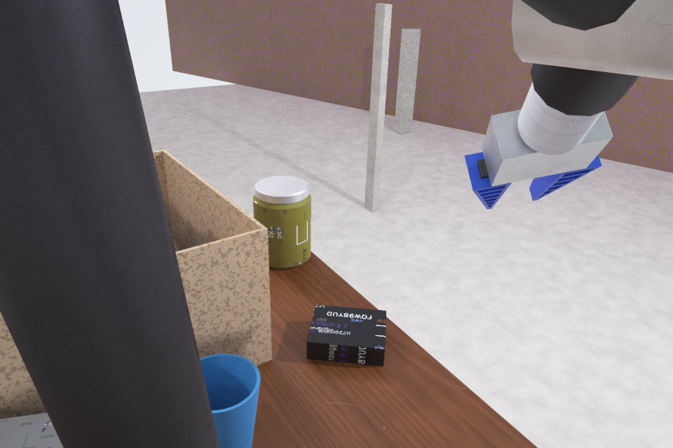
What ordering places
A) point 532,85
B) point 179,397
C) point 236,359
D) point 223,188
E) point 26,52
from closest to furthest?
1. point 26,52
2. point 179,397
3. point 532,85
4. point 236,359
5. point 223,188

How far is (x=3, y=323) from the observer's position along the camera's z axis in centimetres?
41.6

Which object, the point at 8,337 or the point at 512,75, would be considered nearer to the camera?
the point at 8,337

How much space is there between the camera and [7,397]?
44.0cm

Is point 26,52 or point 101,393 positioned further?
point 101,393

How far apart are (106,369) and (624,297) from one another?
2170 millimetres

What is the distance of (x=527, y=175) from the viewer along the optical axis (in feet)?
1.342

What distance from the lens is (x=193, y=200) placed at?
688mm

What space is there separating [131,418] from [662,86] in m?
3.696

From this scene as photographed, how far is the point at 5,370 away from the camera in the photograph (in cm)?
43.1

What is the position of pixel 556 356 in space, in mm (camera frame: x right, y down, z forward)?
(697, 421, 1666)

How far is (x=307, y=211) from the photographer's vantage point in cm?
76.8

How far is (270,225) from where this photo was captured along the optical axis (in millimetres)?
754

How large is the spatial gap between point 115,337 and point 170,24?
611.2 cm

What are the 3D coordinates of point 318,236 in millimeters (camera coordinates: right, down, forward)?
(-80, 58, 2358)

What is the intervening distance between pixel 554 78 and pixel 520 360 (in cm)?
153.0

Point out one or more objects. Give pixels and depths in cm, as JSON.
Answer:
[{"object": "box", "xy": [347, 335], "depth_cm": 61.1}]

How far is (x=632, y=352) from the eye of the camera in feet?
5.560
